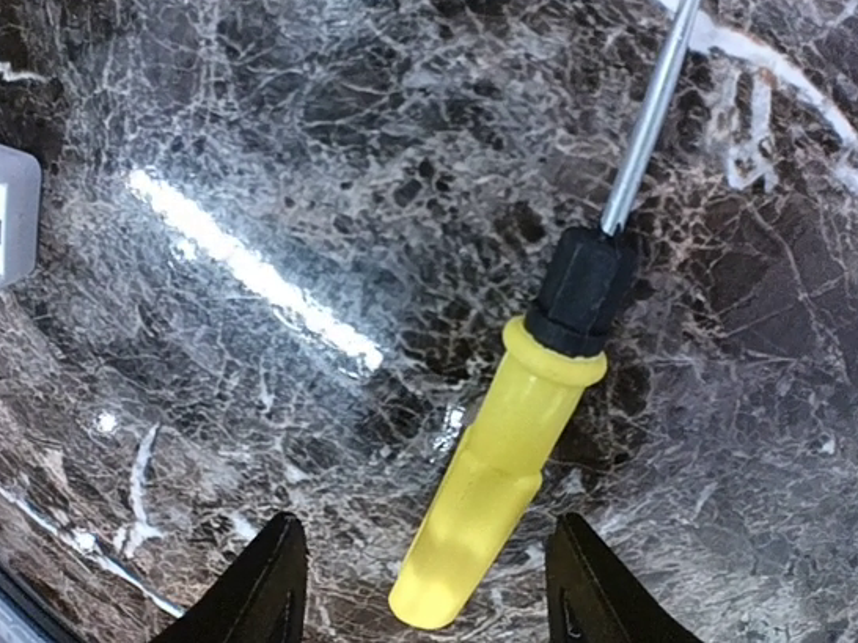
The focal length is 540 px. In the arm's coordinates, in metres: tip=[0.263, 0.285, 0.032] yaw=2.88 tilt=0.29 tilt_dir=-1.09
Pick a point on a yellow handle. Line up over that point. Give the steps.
Yellow handle: at (492, 481)
Where the gripper would land: (433, 526)
Error right in the picture ≈ 0.011 m
Error up in the picture ≈ 0.013 m
Picture right, in the arm's axes = (cos(yaw), sin(yaw)) = (cos(2.88), sin(2.88)) = (-0.966, 0.259)
Picture up, in the arm's axes = (-sin(yaw), cos(yaw)) = (-0.259, -0.966)
Move = error right × picture right + error up × picture up = 0.011 × (-0.966, 0.259) + 0.013 × (-0.259, -0.966) = (-0.014, -0.010) m
Goal = tip + move = (0.263, 0.285) + (-0.014, -0.010) = (0.249, 0.275) m
Distance to move = √((-0.014)² + (-0.010)²) = 0.017 m
Already lined up (within 0.02 m)? 0.017 < 0.02, so yes
